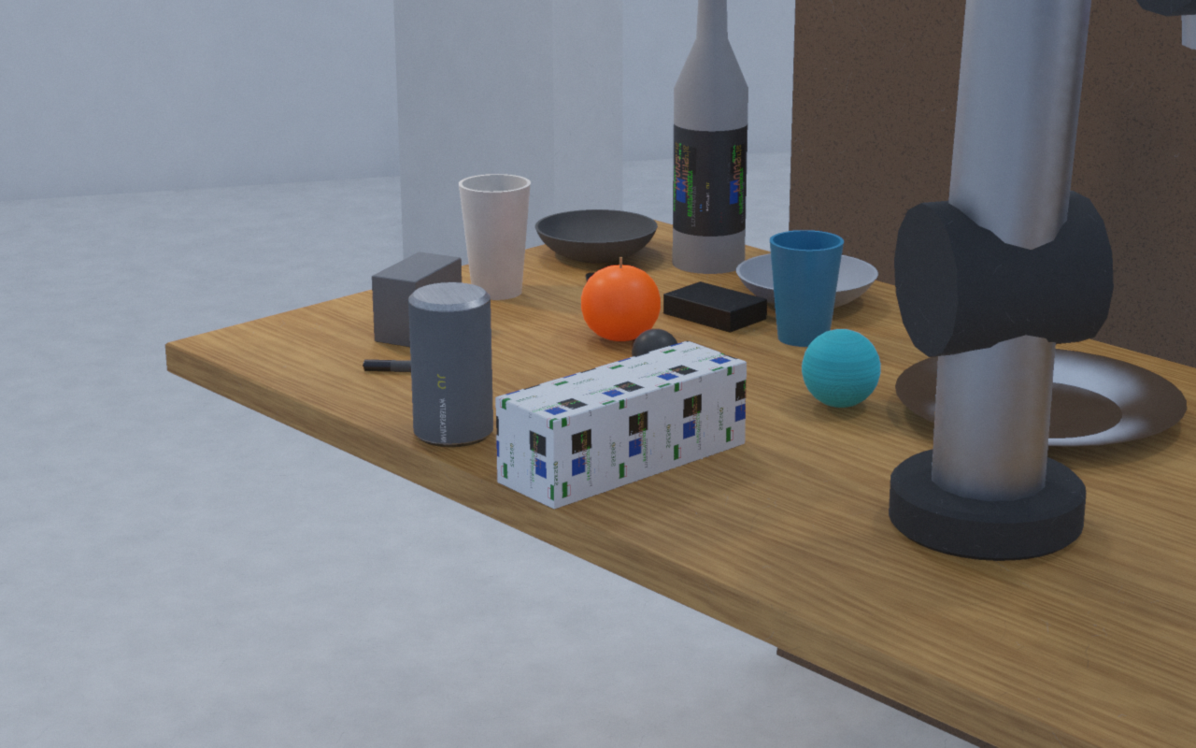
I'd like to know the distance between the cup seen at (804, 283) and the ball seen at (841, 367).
0.18 metres
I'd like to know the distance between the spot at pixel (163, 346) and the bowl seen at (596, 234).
1.88 metres
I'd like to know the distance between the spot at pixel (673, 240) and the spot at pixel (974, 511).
0.75 metres
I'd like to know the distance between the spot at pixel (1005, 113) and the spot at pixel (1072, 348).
0.57 metres
